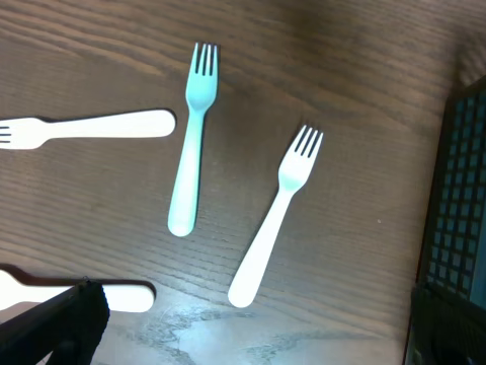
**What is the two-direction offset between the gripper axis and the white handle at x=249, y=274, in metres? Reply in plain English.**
The gripper should go 0.005 m to the left and 0.120 m down.

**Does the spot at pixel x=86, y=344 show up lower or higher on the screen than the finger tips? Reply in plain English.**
In the camera image, the spot at pixel x=86, y=344 appears lower than the finger tips.

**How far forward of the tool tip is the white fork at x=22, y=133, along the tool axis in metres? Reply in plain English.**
Approximately 0.193 m.

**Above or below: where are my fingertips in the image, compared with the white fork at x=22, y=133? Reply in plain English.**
The fingertips appear below the white fork at x=22, y=133 in the image.

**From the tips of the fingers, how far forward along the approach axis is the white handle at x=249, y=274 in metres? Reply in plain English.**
0.146 m more.

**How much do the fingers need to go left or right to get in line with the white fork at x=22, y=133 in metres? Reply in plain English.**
I'd say 0.196 m to the left.

